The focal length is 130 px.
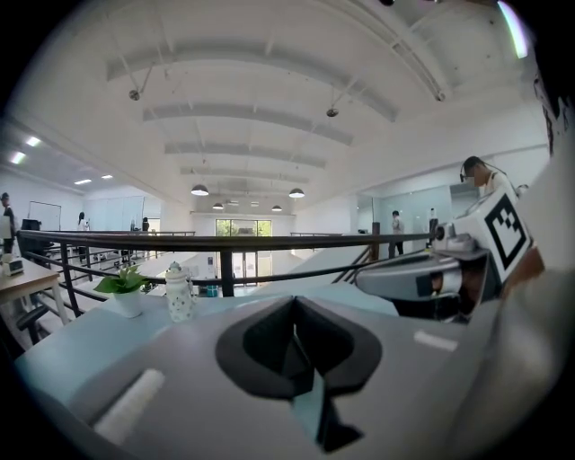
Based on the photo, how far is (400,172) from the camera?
2.709m

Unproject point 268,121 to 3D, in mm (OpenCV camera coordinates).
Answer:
(-596, -2711, 2880)

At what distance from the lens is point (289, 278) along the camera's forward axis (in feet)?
2.612

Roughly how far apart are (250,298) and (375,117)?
4.289 meters

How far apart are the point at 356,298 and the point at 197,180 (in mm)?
6424

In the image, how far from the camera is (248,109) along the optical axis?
2519 millimetres

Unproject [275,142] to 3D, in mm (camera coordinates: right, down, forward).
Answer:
(-509, -2693, 3791)

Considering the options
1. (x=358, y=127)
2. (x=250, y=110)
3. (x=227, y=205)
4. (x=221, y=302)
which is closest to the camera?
(x=221, y=302)

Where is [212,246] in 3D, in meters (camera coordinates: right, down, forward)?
(-0.404, 0.094, 0.628)

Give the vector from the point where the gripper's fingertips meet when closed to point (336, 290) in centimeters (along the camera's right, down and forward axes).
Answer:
(23.5, 28.6, 56.5)

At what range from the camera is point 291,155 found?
4.446 metres

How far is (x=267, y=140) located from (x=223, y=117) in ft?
4.813

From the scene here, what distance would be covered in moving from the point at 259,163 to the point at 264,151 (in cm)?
62.2

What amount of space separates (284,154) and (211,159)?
257.1 cm

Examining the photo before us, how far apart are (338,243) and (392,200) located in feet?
16.893

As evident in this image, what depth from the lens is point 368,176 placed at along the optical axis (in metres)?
3.564

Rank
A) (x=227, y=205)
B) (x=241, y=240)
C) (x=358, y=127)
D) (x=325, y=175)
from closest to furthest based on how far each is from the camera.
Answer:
1. (x=241, y=240)
2. (x=358, y=127)
3. (x=325, y=175)
4. (x=227, y=205)

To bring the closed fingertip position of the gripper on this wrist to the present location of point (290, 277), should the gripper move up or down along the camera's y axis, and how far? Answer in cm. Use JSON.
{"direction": "down", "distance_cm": 24.8}

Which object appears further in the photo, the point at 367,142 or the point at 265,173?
the point at 265,173

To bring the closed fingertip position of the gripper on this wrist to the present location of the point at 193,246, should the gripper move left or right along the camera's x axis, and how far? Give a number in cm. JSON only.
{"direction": "left", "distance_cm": 50.4}

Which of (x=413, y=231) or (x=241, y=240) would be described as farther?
(x=413, y=231)

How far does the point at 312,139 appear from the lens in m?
3.642

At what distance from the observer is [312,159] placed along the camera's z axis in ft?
15.579

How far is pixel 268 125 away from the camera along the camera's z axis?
305.3cm

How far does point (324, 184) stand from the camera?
5.243 metres

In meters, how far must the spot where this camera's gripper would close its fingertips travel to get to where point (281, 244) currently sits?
0.653

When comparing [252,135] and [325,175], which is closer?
[252,135]
